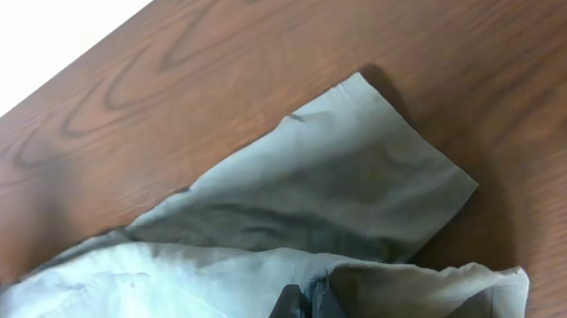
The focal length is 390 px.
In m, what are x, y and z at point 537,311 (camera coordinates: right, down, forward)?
(0.160, 0.096, 0.231)

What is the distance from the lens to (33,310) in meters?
0.423

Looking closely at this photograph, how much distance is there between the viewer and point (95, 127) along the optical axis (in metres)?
0.519

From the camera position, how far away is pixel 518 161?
25.6 cm

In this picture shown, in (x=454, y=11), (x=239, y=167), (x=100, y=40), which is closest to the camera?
(x=454, y=11)

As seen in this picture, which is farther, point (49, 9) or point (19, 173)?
point (19, 173)

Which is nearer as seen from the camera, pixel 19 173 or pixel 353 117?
pixel 353 117

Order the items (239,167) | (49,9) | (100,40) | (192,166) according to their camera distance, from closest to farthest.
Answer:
(239,167) < (192,166) < (49,9) < (100,40)

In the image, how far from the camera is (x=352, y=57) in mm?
343

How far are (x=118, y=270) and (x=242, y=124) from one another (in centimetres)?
18.4

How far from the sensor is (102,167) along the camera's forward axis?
1.613ft

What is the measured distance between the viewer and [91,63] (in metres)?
0.558

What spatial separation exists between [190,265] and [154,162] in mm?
159

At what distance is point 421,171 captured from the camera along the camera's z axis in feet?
0.920

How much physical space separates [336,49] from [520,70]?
0.496 feet

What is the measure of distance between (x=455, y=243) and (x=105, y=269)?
1.057 ft

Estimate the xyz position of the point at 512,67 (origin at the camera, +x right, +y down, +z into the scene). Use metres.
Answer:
(0.165, -0.066, 0.272)

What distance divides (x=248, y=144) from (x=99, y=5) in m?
0.299

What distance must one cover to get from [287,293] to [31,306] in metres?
0.451

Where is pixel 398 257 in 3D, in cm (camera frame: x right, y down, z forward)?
(8.2, 7.0, 27.1)

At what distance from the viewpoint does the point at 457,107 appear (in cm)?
28.6

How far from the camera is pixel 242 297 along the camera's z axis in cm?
30.3

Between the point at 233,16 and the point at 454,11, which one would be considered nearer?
the point at 454,11
